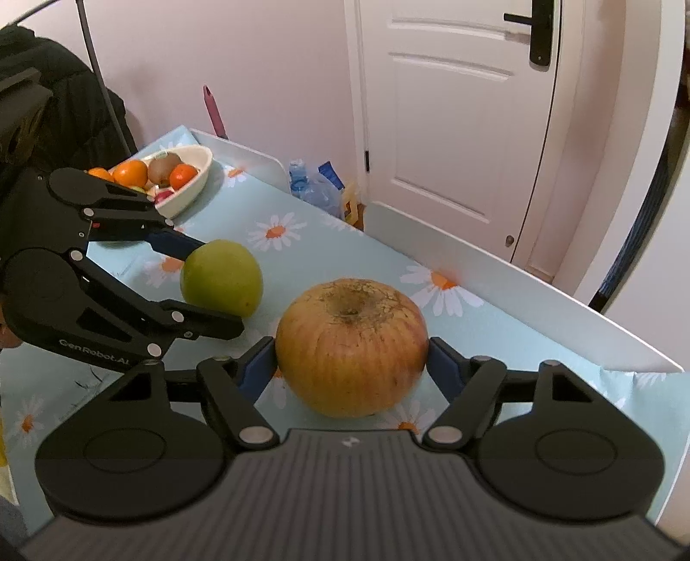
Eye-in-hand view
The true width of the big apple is 60 mm.
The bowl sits 321 mm from the camera.
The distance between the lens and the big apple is 112 mm.
